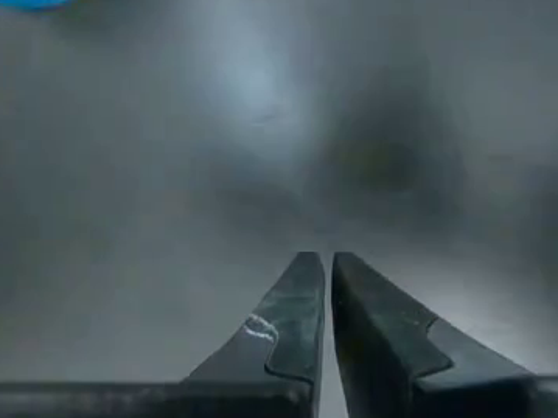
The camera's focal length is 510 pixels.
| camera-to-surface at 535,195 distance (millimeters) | 133 |
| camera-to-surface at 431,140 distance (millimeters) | 137 |
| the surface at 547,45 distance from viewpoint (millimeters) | 126 |
